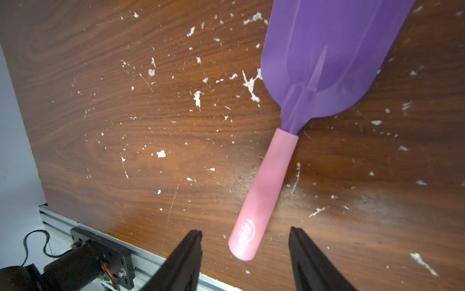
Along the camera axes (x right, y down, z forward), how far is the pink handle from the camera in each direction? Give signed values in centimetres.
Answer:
(1.4, 5.0, 12.8)
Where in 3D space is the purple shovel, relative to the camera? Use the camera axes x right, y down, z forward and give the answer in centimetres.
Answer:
(5.8, -6.3, 10.5)
